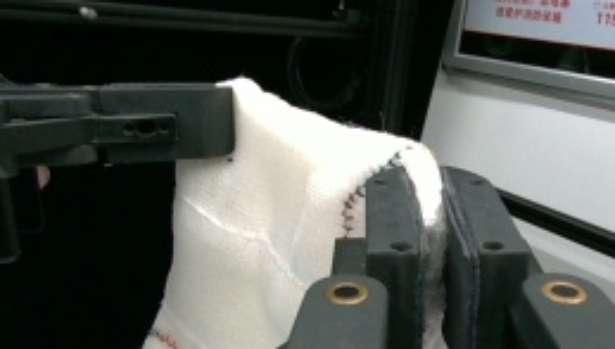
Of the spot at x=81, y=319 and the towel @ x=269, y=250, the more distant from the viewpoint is the spot at x=81, y=319.
